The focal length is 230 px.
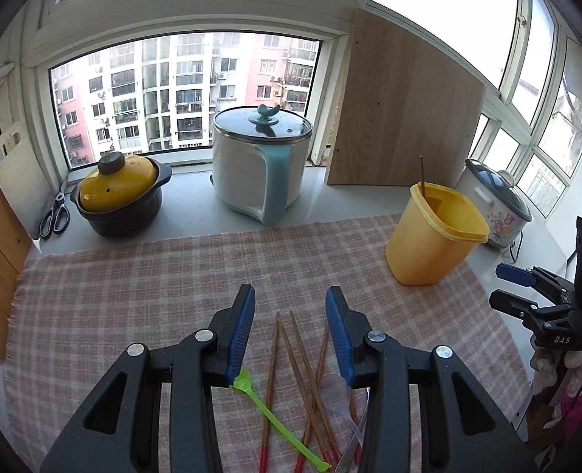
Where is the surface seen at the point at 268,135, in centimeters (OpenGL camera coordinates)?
(-3.1, 14.4, -31.0)

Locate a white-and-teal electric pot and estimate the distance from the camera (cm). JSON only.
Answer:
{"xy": [258, 168], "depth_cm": 32.1}

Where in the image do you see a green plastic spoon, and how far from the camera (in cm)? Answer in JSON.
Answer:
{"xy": [280, 425], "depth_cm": 18.5}

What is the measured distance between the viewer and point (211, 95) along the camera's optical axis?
1.387 ft

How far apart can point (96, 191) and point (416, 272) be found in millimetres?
509

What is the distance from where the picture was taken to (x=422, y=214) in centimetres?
27.9

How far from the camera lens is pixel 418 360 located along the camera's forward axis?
6.8 centimetres

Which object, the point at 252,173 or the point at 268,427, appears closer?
the point at 268,427

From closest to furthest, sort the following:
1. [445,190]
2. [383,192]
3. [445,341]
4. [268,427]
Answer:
1. [268,427]
2. [445,341]
3. [445,190]
4. [383,192]

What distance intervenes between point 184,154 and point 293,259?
1.188 feet

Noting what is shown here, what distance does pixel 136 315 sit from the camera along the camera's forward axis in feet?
0.797

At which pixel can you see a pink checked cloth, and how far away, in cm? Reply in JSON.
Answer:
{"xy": [136, 281], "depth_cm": 27.4}

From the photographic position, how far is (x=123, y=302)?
0.814ft

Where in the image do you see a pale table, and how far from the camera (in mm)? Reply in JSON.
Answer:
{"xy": [325, 205], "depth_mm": 466}

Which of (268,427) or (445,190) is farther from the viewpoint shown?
(445,190)

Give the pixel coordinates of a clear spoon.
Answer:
[339,394]

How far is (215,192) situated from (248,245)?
5.06 inches

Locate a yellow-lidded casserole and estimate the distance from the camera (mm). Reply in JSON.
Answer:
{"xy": [118, 198], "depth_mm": 267}

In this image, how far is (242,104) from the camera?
46.5 cm

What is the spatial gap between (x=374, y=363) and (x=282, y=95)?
55.5 cm

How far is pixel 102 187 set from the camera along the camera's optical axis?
259 mm

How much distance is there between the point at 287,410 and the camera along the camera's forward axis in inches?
8.09

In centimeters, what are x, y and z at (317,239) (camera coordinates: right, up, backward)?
(4.4, -0.6, -39.1)
